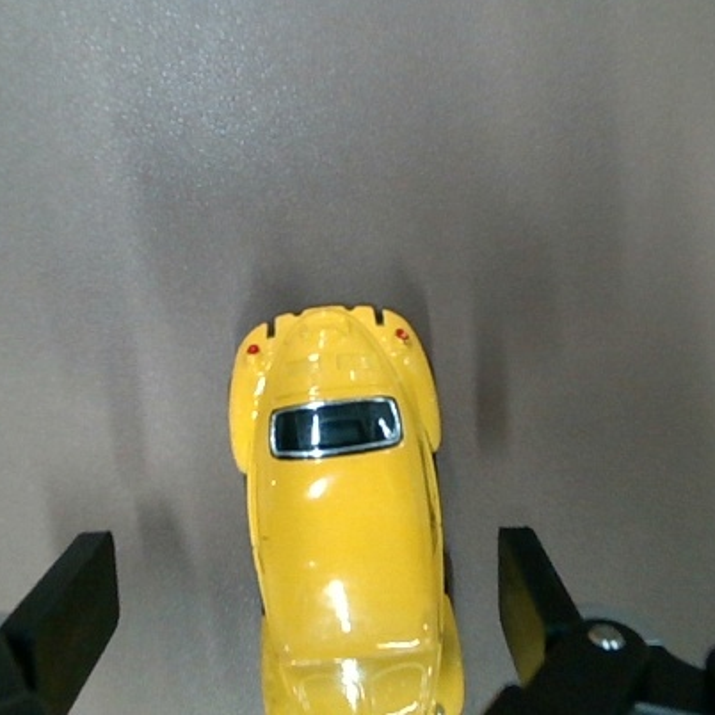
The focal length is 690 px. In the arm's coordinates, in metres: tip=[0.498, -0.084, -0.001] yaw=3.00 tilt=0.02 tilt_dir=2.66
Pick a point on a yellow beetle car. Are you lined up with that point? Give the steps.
Yellow beetle car: pixel (333, 404)
Going straight down, the gripper lands at: (309, 541)
Offset right in the picture ≈ 0.007 m
Offset up in the picture ≈ 0.038 m
Picture right, in the arm's axes = (cos(yaw), sin(yaw)) = (cos(3.00), sin(3.00)) = (-0.990, 0.141)
Picture up, in the arm's axes = (-sin(yaw), cos(yaw)) = (-0.141, -0.990)
Move = offset right · picture right + offset up · picture up = 0.007 · (-0.990, 0.141) + 0.038 · (-0.141, -0.990) = (-0.012, -0.037) m
Target = tip + move = (0.498, -0.084) + (-0.012, -0.037) = (0.486, -0.121) m
Distance to move = √((-0.012)² + (-0.037)²) = 0.039 m
Lined up (within 0.02 m)? 0.039 ≥ 0.02, so no
